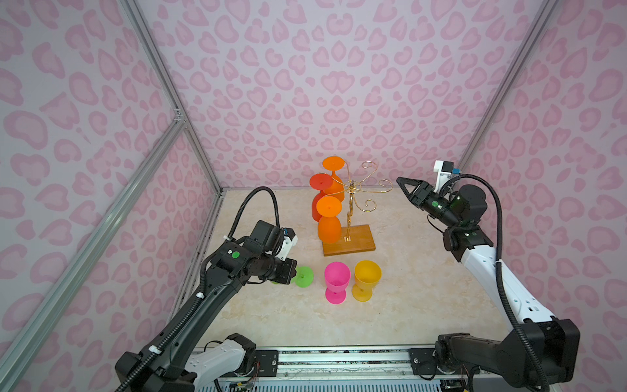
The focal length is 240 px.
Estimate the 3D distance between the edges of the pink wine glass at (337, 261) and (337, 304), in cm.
19.4
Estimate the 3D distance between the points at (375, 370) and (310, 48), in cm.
103.9
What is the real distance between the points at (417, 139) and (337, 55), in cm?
48.8
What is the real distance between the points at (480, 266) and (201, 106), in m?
1.04
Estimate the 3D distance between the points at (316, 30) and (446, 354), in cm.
102.6
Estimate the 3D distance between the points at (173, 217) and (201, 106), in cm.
44.0
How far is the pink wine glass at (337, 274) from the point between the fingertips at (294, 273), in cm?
16.2
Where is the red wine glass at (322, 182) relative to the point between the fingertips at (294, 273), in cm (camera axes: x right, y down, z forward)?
8.3, -27.8, 4.6
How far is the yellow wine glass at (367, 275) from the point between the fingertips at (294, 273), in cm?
25.8
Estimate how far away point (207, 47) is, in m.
0.80
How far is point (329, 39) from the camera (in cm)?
79.1
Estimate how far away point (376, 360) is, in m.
0.76
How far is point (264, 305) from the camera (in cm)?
86.9
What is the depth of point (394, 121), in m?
1.00
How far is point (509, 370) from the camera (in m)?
0.43
